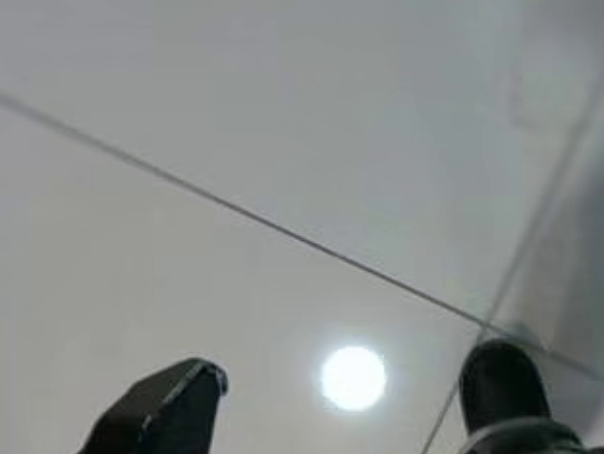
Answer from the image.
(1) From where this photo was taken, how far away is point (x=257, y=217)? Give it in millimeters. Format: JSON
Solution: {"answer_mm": 690}
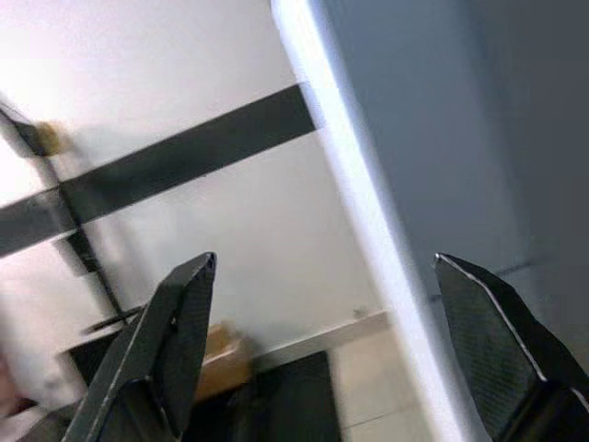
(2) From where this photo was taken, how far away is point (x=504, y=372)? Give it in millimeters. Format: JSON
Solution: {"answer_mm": 73}
